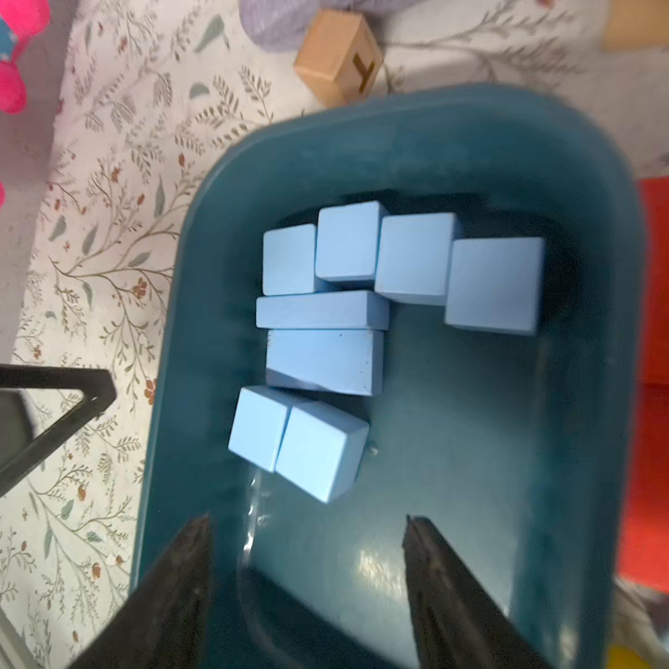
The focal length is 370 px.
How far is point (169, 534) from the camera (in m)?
0.180
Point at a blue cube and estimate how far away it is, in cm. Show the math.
Location: (418, 238)
Edges: (379, 252), (450, 260)
Size in the image = √((450 - 379)² + (260 - 252)²) = 71 px
Real size ≈ 2.8 cm
Depth = focal length · real size / size in the image = 370 · 2.8 / 71 = 14.6 cm
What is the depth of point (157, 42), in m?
0.310
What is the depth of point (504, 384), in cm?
15.6
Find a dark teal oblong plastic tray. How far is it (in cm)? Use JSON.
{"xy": [497, 451], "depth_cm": 15.6}
